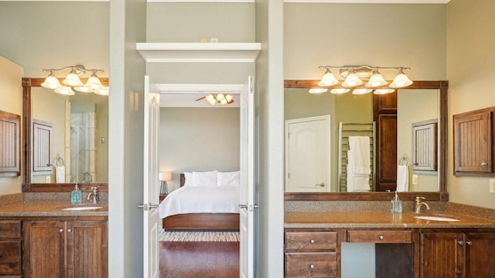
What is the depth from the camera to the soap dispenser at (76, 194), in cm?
329.1
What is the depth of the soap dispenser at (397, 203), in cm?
322.3
